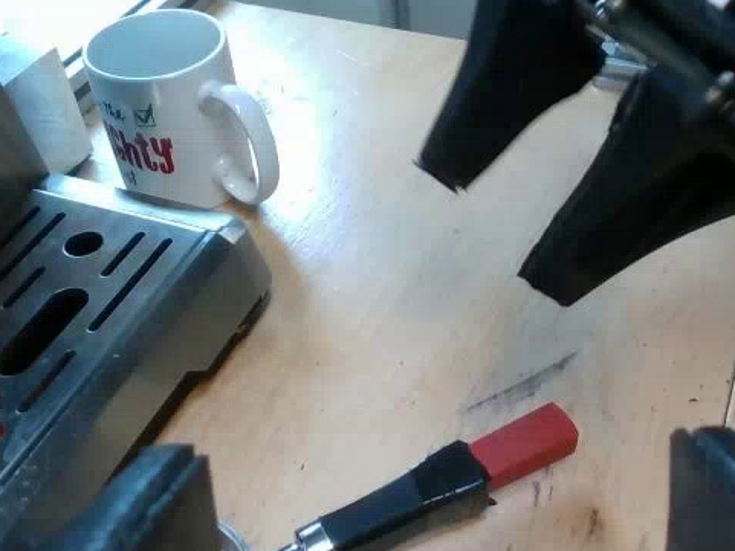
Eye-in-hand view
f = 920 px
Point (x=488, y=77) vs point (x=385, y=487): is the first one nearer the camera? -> yep
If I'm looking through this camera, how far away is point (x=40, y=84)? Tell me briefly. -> It's 22.5 inches away.
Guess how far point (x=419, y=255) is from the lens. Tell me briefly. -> 20.9 inches from the camera.
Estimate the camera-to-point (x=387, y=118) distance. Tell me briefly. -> Somewhere near 25.1 inches.
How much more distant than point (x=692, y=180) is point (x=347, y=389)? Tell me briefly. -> About 7.4 inches.
